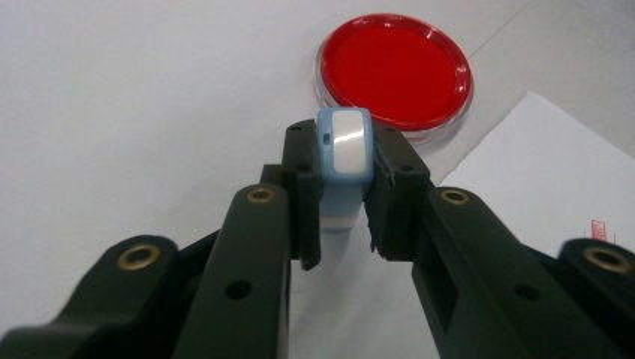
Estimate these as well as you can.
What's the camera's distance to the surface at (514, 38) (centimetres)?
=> ~19.8cm
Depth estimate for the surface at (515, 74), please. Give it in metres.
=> ~0.184m
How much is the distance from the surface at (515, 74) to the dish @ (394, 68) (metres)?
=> ~0.078m
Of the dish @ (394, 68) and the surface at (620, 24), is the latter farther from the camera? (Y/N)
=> Y
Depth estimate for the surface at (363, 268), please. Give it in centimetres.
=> ~13.0cm
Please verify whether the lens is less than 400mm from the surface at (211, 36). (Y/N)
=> Y
